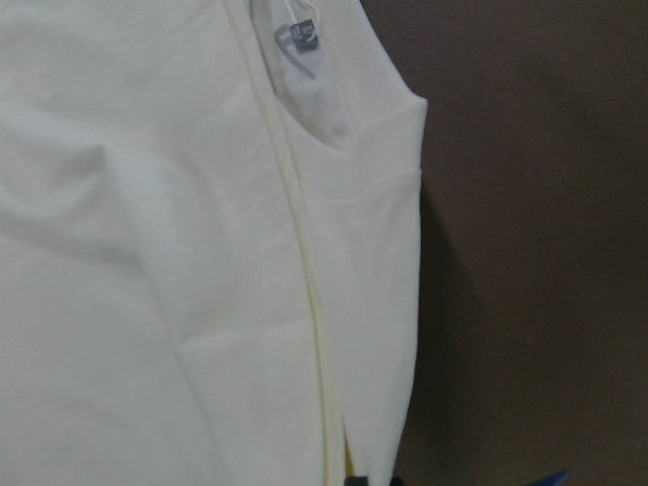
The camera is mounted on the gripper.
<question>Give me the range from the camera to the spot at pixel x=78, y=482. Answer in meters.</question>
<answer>It's roughly 0.276 meters from the lens.</answer>
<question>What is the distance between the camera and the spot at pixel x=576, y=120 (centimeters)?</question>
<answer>21.1 centimeters or so.</answer>
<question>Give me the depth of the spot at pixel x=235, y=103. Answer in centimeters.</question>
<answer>The camera is 25.0 centimeters from the spot at pixel x=235, y=103.</answer>
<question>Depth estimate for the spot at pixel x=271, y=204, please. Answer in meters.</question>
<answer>0.243 meters, roughly.</answer>
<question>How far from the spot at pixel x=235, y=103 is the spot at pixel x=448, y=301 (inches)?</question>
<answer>Around 5.5 inches.</answer>
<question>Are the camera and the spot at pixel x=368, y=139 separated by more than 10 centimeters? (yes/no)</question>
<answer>yes</answer>
